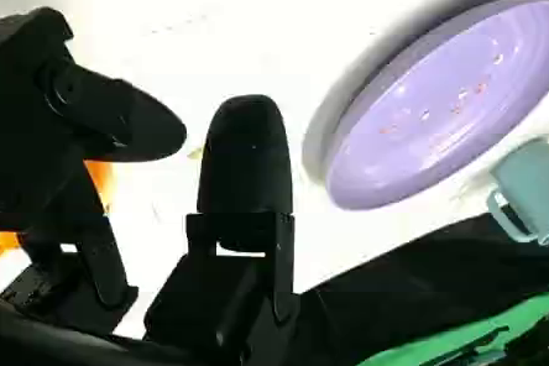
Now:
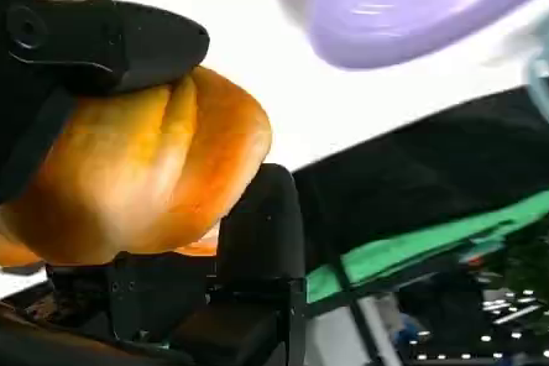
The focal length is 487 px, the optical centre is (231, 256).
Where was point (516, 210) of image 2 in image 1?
[509, 317]
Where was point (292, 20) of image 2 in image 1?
[312, 179]
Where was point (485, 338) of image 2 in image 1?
out of view
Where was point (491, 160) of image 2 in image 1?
[478, 273]
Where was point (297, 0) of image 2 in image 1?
[318, 170]
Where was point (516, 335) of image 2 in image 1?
out of view
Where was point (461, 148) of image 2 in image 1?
[451, 265]
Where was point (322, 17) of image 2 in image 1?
[335, 178]
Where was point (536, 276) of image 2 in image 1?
out of view
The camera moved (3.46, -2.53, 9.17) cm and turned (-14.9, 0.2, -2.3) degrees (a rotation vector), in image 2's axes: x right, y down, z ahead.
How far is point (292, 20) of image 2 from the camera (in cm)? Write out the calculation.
In image 1: (312, 179)
Lens distortion: small
With the camera's turn undone = (312, 179) rotated by (14.9, -0.2, 2.3) degrees = (323, 44)
Parallax in x = 323 - 292 = 31 px
Pixels from centre = 323 - 231 = 92 px
Depth = (focal length * move right - pixels from centre * move ahead) / parallax = (487 * 3.46 - 92 * 9.17) / 31 = (1685.02 - 843.64) / 31 = 841.38 / 31 = 27.1 cm
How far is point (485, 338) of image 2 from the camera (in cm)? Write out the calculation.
In image 1: out of view, so can't triangulate
Estimated depth: about 451.4 cm
